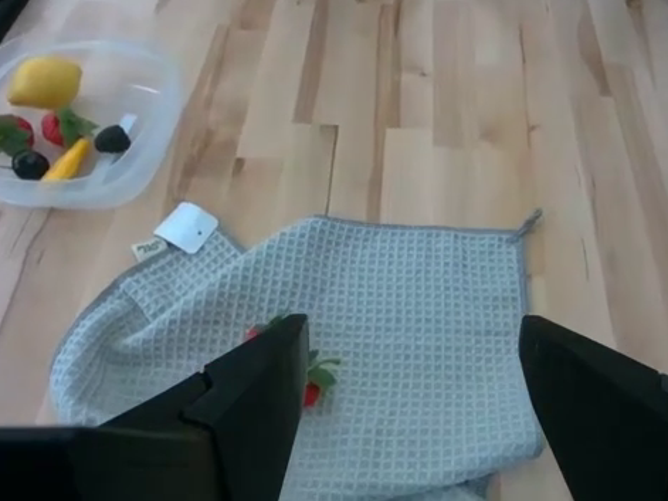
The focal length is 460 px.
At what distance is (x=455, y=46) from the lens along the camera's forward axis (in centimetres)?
46.8

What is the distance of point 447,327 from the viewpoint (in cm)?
32.6

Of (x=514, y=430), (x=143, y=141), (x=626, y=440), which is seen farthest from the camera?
(x=143, y=141)

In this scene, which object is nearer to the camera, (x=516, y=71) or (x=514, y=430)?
(x=514, y=430)

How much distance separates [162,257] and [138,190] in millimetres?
74

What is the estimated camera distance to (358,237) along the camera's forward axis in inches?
14.36

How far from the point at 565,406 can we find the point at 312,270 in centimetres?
27.4

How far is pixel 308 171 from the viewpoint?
402mm

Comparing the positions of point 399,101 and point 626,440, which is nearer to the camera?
point 626,440

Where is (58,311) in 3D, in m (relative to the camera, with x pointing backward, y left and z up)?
(-0.354, 0.202, -0.045)

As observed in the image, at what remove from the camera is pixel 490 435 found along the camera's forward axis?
0.272 metres

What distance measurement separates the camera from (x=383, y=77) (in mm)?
452

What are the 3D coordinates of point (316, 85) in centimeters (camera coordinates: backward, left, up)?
(-45.0, 1.6, 16.0)

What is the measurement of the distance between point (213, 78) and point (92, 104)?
111 mm

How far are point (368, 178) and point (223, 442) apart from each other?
1.139 feet

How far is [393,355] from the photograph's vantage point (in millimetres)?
319

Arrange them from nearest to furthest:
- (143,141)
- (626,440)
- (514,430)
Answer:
1. (626,440)
2. (514,430)
3. (143,141)

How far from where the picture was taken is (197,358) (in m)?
0.329

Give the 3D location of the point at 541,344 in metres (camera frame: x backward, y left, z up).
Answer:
(-0.090, -0.042, -0.019)

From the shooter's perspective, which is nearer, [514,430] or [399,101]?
[514,430]

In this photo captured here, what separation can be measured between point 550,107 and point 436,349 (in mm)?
269

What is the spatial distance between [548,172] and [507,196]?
0.048 metres

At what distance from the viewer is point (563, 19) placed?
48.2 cm
